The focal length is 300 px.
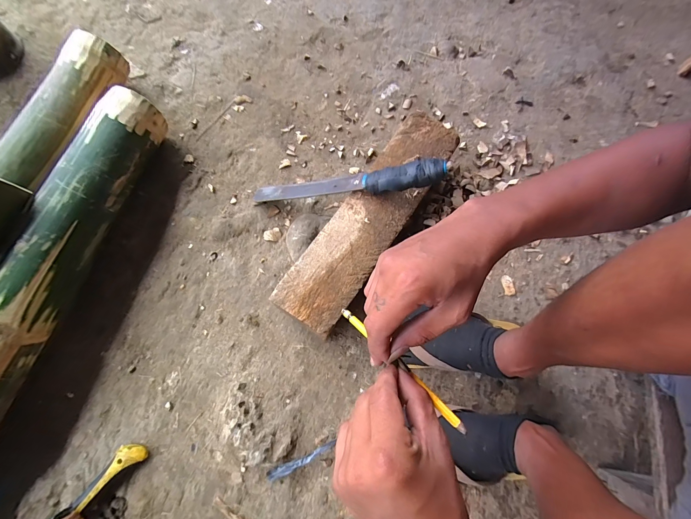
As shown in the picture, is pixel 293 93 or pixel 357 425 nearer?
pixel 357 425

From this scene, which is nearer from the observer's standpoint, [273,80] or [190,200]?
[190,200]

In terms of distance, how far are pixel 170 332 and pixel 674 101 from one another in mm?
1196

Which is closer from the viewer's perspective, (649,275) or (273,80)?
(649,275)

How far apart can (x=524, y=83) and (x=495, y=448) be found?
0.756m

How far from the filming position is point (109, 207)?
0.524 meters

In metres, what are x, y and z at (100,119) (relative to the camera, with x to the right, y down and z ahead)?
(-0.425, -0.243, 0.516)

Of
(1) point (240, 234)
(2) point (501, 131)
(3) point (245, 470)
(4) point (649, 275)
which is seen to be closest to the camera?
(4) point (649, 275)

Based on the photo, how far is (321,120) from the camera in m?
0.669

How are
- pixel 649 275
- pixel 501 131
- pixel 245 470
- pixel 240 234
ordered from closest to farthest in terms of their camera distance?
pixel 649 275
pixel 245 470
pixel 240 234
pixel 501 131

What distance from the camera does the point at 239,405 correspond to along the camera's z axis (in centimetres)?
47.5

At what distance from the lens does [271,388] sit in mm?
501

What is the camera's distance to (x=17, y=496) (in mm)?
465

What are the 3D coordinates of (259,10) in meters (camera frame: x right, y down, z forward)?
(-0.220, -0.634, 0.759)

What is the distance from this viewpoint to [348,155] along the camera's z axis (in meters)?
0.643

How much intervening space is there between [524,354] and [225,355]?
46.5cm

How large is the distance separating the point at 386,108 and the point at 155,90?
0.521 meters

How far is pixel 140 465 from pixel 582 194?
0.695 m

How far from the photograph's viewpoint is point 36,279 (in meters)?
0.453

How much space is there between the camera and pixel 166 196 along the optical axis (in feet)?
1.987

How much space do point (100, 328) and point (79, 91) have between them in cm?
44.5

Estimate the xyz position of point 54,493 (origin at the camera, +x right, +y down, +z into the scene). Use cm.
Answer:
(-45.8, 36.8, 46.9)

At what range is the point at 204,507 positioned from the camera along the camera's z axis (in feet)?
1.528
